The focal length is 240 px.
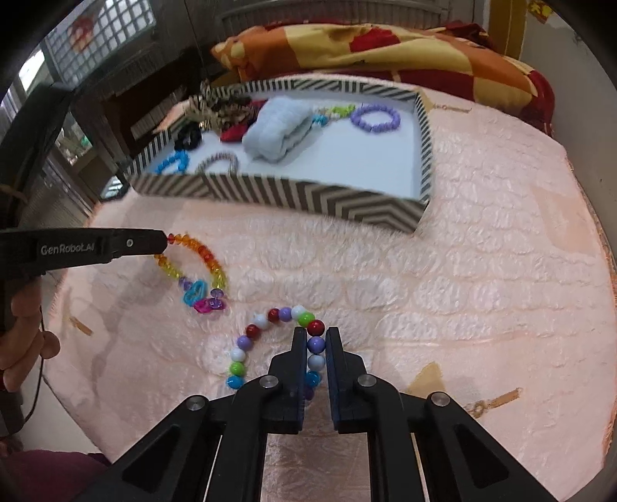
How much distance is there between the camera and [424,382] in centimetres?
12.5

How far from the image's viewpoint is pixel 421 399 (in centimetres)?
6.9

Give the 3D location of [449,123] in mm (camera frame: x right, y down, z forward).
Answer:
(194, -212, 243)

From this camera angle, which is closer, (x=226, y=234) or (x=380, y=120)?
(x=226, y=234)

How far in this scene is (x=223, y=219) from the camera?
0.638 feet

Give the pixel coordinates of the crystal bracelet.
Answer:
(204,255)

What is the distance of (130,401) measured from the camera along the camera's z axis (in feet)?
0.429

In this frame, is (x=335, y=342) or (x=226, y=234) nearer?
(x=335, y=342)

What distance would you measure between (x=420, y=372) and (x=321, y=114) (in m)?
0.298

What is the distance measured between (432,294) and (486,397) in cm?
8.6

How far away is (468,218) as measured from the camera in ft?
0.571

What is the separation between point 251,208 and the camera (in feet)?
0.641

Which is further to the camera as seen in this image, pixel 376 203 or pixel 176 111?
pixel 176 111

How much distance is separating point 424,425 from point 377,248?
0.128 metres

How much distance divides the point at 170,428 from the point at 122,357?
0.154 metres

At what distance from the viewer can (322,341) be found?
124mm

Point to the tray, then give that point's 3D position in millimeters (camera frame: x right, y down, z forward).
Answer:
(309, 193), at (-1, -57, 163)

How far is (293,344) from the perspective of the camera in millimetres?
104

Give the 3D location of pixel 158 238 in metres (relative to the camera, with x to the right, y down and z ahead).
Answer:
(-0.115, -0.026, 0.152)
